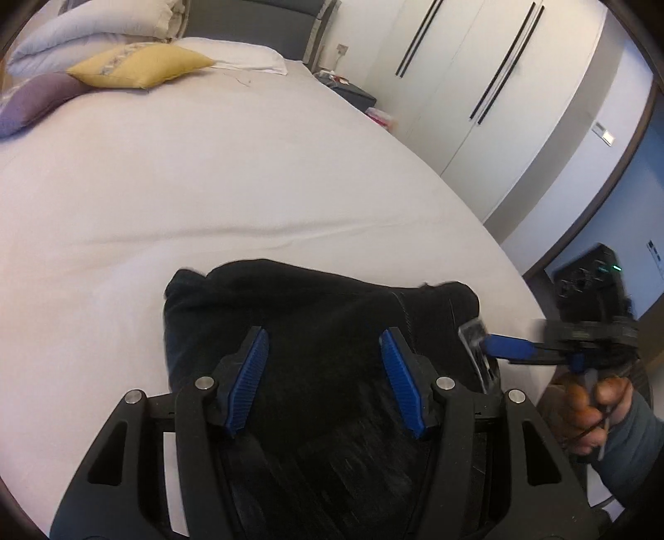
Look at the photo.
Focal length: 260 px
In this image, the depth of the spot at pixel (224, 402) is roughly 2.6 in.
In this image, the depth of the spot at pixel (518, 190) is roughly 42.8 in.
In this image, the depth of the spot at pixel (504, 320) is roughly 12.3 in.
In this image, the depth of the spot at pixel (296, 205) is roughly 11.4 in.
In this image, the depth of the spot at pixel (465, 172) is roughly 50.6 in.
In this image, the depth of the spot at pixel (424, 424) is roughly 2.4 in.
